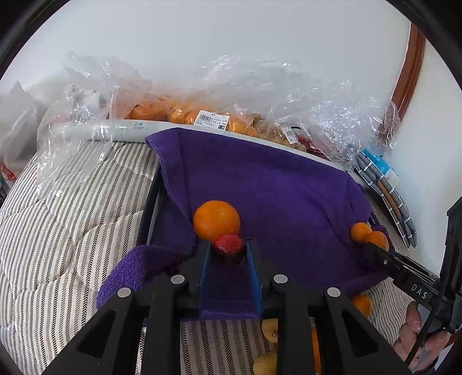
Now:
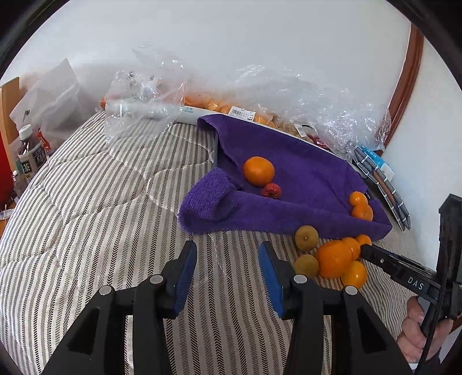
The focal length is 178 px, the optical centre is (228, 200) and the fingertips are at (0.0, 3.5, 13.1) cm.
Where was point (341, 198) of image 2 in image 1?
[339, 232]
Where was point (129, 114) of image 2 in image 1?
[67, 143]
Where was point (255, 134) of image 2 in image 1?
[225, 151]
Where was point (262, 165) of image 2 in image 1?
[218, 216]
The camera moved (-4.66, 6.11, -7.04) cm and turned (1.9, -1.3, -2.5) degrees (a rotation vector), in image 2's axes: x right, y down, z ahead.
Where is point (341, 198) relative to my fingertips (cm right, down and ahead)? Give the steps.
Match in image 1: (339, 232)
Lens distortion: too large to triangulate
Depth by eye ≈ 27.1 cm
Right of the camera ≈ 20.2 cm
Down from the camera ≈ -0.3 cm
From the fingertips = (right, down, depth) − fingertips = (20.2, -0.3, 27.1) − (0.0, 3.5, 13.1) = (20.2, -3.8, 14.0) cm
Is that point where the fingertips would close? no
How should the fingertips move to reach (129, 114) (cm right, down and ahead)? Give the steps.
Match in image 1: (67, 143)
Lens distortion: too large to triangulate
Depth by eye ≈ 20.1 cm
Right of the camera ≈ -13.9 cm
Down from the camera ≈ -12.1 cm
From the fingertips = (right, down, depth) − fingertips = (-13.9, -12.1, 20.1) − (0.0, 3.5, 13.1) = (-13.9, -15.6, 7.0) cm
Is that point where the fingertips would close? no
